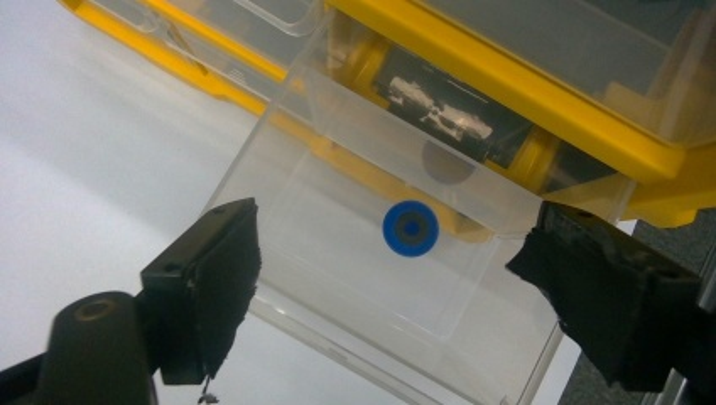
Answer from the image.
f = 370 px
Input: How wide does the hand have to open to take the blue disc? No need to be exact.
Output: The breadth of the blue disc is about 3 cm.
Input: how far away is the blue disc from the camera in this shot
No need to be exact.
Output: Looking through the camera, the blue disc is about 19 cm away.
